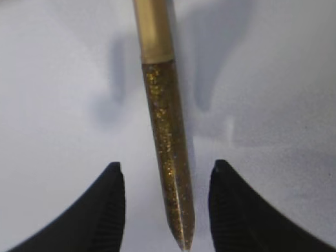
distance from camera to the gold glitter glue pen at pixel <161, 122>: 13.8cm
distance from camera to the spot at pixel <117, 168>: 11.0cm
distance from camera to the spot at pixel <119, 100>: 14.8cm
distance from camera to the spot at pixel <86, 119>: 15.5cm
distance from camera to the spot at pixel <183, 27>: 13.0cm
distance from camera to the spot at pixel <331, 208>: 15.8cm
